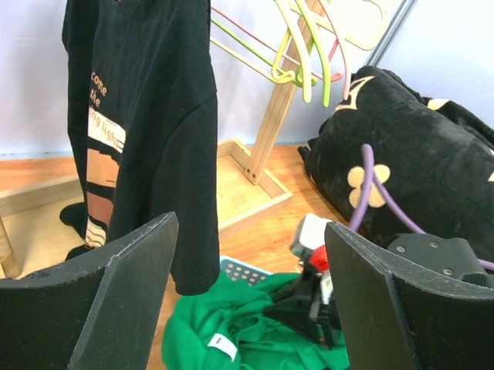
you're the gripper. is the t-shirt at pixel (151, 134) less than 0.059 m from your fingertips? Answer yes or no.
no
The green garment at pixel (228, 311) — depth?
Looks like 0.371 m.
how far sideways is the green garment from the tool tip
That's 0.028 m left.
